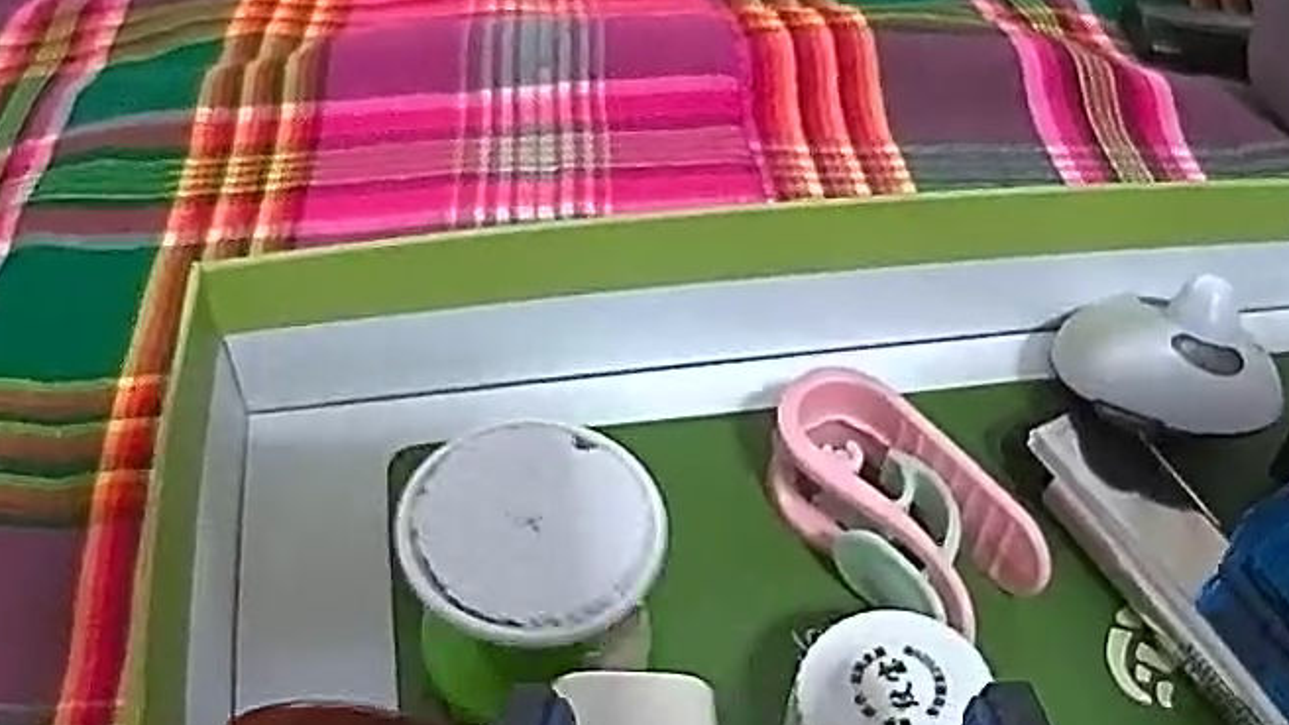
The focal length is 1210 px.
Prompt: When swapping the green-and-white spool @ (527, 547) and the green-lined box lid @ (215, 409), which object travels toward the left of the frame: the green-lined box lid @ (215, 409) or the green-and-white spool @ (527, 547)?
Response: The green-and-white spool

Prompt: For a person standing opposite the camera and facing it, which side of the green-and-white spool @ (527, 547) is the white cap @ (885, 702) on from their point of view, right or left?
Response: Left

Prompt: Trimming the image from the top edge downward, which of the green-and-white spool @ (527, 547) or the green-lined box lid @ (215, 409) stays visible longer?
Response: The green-and-white spool

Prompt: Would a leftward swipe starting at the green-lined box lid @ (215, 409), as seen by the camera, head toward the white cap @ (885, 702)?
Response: No

